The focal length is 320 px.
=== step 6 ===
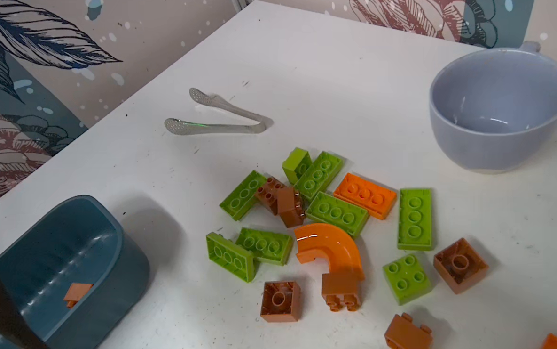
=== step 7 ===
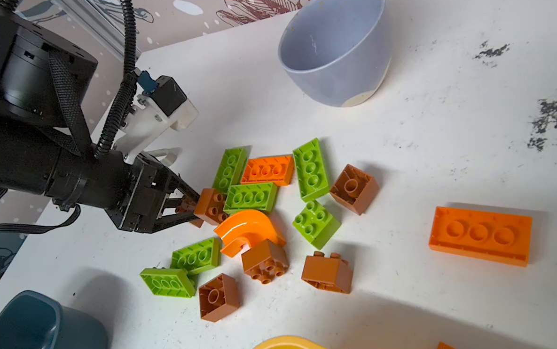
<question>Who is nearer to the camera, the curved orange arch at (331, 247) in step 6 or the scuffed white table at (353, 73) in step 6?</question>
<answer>curved orange arch</answer>
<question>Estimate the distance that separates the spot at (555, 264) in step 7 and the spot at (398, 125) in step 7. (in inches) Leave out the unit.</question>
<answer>6.8</answer>
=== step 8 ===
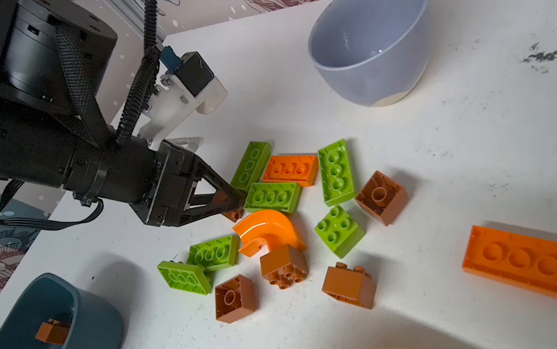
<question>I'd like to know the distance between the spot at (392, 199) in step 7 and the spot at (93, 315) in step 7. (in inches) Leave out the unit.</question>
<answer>16.2</answer>
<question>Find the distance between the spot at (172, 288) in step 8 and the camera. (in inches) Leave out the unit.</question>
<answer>15.2</answer>
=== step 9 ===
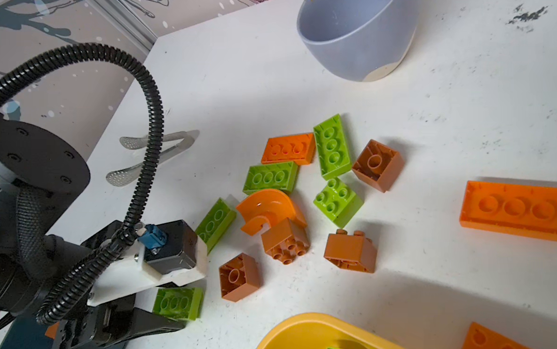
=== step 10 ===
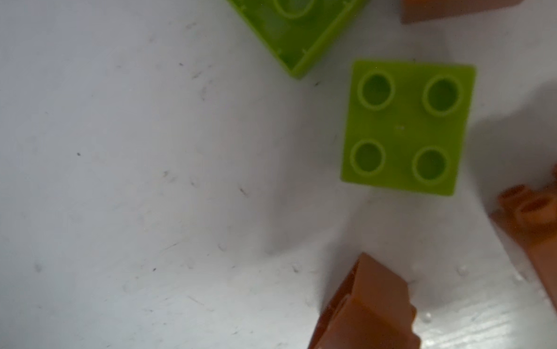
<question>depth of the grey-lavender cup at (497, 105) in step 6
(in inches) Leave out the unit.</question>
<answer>12.9</answer>
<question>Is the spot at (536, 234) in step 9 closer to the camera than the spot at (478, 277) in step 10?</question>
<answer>nope</answer>
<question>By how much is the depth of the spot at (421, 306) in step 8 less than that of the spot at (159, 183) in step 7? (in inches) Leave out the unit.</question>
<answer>4.8</answer>
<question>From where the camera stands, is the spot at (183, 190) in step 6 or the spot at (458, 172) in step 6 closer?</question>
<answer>spot at (458, 172) in step 6</answer>
